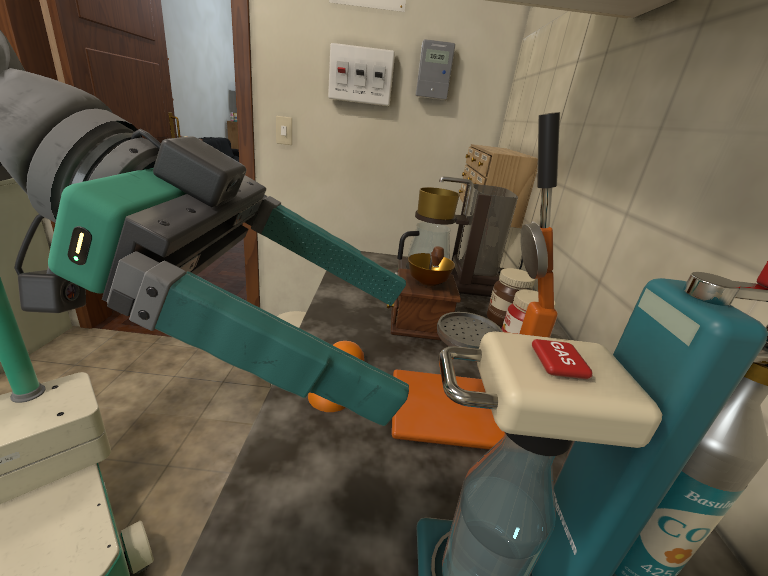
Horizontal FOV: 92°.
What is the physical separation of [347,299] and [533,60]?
3.727 feet

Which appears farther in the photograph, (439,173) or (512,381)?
(439,173)

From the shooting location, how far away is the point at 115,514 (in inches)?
49.12

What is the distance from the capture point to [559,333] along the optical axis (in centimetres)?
86.8

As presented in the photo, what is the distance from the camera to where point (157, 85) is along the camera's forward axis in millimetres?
2417

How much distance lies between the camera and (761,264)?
0.444 metres

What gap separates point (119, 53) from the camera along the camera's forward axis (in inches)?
81.08

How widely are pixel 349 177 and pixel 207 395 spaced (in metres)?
1.251

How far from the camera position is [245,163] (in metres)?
1.722

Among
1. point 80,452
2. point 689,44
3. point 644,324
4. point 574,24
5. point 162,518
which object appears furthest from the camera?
point 162,518

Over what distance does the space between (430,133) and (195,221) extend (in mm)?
1632

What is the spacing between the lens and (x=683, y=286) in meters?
0.240

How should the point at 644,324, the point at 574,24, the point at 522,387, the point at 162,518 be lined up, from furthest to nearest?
the point at 162,518 > the point at 574,24 > the point at 644,324 > the point at 522,387

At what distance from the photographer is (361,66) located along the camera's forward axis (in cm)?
148.7

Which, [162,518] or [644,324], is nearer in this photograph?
[644,324]

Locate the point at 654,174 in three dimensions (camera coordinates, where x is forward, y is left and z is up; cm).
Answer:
(64.4, -47.3, 19.8)

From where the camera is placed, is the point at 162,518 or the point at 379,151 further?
the point at 379,151

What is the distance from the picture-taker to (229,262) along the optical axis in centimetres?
322.4

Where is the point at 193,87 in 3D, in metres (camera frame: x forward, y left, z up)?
(5.183, 2.678, 2.818)

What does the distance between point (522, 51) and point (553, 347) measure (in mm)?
1620

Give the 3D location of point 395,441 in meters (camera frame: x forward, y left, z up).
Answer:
(0.527, -0.016, -0.219)

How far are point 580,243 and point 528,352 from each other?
2.352ft

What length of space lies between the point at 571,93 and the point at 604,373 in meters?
1.018
